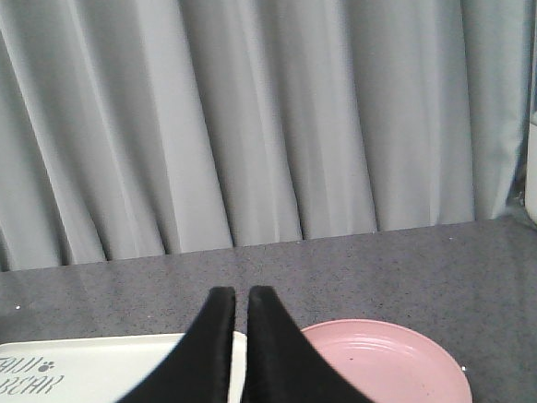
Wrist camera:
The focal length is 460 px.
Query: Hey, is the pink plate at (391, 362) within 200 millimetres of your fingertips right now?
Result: no
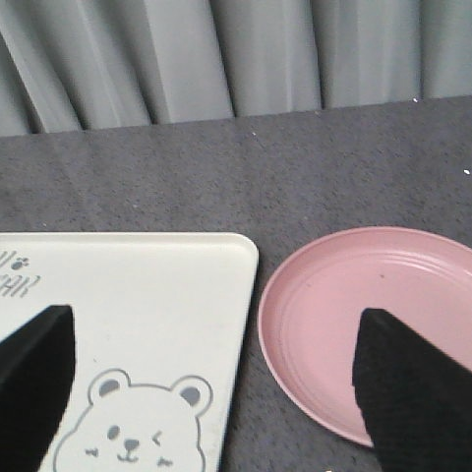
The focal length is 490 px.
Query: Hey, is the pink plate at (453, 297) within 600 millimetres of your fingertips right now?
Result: yes
